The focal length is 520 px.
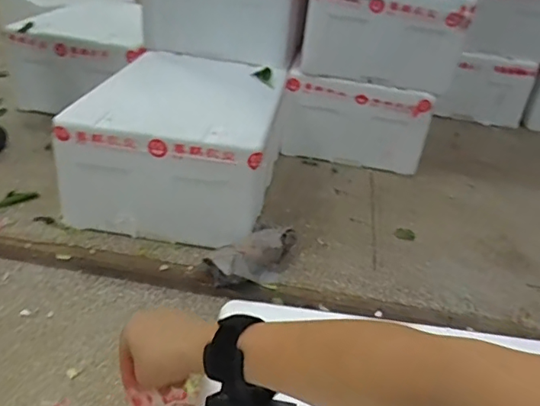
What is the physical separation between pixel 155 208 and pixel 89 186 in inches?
5.90

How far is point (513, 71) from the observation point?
1.911 metres

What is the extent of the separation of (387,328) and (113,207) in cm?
89.6

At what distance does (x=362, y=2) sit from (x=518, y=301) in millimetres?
847

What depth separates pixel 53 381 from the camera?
81.5 cm

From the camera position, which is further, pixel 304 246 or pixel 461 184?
pixel 461 184

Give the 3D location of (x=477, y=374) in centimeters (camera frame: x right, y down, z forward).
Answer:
(11.5, 9.5, 29.0)

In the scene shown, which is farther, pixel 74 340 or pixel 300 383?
pixel 74 340

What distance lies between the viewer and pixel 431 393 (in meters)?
0.300

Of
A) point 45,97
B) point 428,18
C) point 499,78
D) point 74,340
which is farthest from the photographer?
point 499,78

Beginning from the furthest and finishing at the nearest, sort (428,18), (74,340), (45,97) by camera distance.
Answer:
(45,97) → (428,18) → (74,340)

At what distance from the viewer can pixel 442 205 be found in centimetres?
145.4

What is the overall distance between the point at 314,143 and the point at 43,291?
92.9 centimetres

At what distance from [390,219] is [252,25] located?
69.2 cm

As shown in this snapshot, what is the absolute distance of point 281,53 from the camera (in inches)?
62.98

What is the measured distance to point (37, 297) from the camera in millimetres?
968

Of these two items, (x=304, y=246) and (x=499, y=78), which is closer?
(x=304, y=246)

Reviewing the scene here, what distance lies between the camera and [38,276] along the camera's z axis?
40.07 inches

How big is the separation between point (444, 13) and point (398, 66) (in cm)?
25.6

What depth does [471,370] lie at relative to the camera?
292 millimetres

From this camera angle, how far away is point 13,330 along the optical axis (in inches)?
35.32

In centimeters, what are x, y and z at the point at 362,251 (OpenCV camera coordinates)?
(21.6, 11.3, 121.9)

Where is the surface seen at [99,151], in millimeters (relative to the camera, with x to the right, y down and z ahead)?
(-346, -105, 1064)
